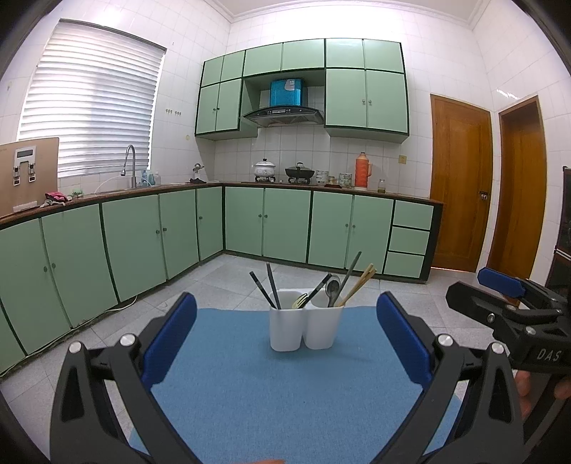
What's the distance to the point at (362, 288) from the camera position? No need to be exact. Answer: 1.8 meters
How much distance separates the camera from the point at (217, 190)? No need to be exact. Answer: 2.2 meters
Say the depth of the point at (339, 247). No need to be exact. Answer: 2.0 meters
